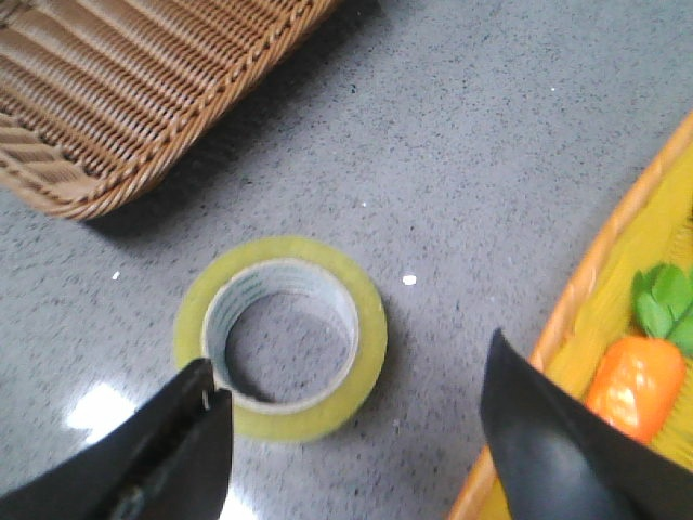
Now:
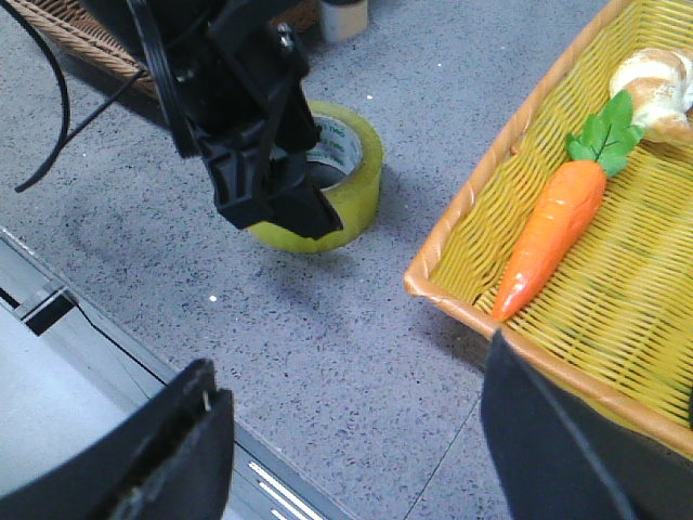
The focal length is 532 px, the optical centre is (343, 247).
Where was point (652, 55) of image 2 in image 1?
out of view
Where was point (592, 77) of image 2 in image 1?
[678, 189]
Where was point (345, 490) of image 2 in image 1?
out of view
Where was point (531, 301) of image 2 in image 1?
out of view
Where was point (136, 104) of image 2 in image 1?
hidden
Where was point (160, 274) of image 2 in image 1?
hidden
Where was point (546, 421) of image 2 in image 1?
on the gripper
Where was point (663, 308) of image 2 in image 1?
out of view
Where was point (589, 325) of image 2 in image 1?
out of view
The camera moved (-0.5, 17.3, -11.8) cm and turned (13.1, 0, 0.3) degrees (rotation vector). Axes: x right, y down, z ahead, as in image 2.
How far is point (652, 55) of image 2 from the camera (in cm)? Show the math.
Match in image 1: out of view, so can't triangulate
Depth ≈ 42.1 cm
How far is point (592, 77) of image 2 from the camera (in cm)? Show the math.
Match in image 1: (678, 189)
Lens distortion: small
Corrected for the turn = (678, 189) rotated by (-13.1, 0, -0.3) degrees = (678, 309)
Disparity in y = 309 - 77 = 232 px
Pixels from centre = 309 - 247 = 62 px
Depth = (focal length * move down - pixels from centre * move ahead) / disparity = (532 * 17.3 - 62 * (-11.8)) / 232 = (9203.6 - (-731.6)) / 232 = 9935.2 / 232 = 42.8 cm
